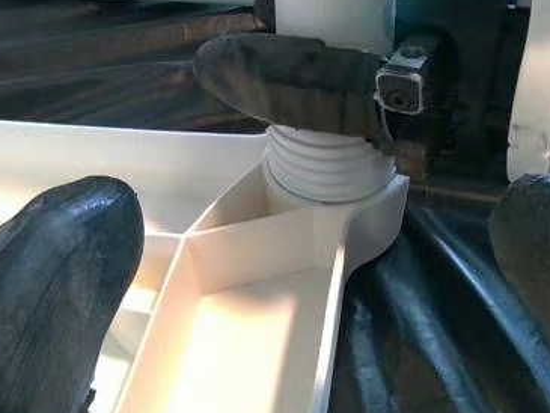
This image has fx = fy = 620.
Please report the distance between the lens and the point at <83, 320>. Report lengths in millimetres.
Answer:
79 millimetres
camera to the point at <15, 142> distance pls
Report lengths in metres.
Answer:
0.267 metres
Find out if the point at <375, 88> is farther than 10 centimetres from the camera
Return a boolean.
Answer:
true
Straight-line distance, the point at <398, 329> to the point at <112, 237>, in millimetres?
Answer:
147 millimetres
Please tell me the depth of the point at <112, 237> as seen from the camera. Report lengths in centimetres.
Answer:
8.8 centimetres
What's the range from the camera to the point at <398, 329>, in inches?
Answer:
8.4 inches
